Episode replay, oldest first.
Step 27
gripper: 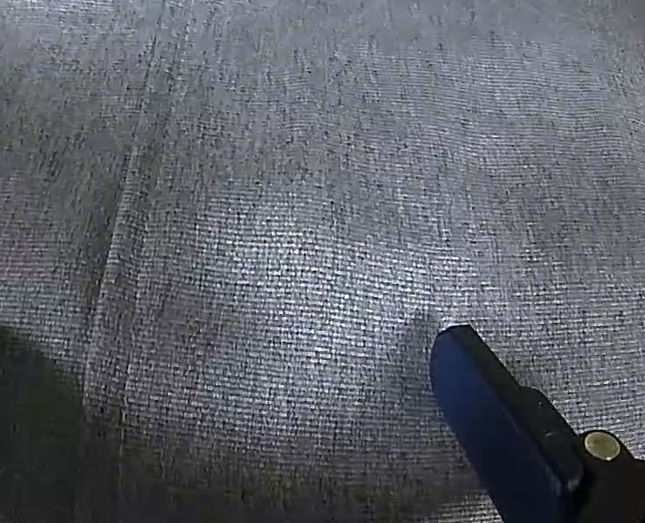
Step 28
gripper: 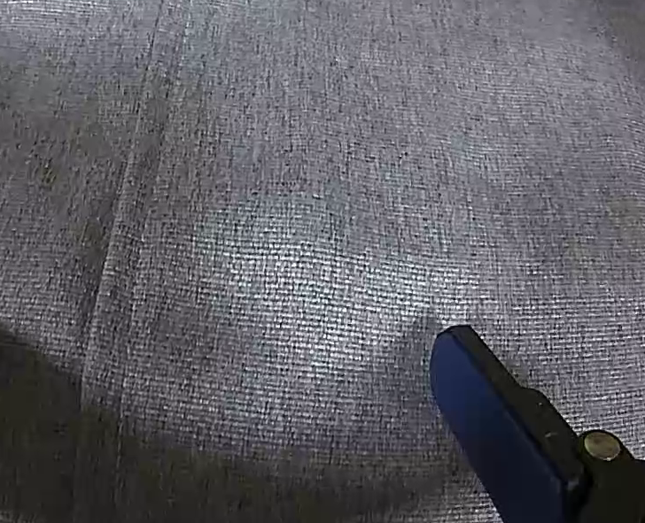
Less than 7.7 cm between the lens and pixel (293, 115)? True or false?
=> false
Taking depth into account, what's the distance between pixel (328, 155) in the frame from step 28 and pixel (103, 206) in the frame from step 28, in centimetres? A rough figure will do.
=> 6 cm
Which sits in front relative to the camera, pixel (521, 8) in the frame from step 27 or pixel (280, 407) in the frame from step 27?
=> pixel (280, 407) in the frame from step 27
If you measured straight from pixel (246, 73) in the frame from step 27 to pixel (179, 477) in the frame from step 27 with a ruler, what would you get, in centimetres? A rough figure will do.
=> 10 cm
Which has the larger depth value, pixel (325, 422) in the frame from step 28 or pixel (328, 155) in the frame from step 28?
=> pixel (328, 155) in the frame from step 28
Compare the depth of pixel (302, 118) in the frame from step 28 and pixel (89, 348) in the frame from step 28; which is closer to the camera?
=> pixel (89, 348) in the frame from step 28
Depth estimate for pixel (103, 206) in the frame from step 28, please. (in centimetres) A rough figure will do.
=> 12 cm
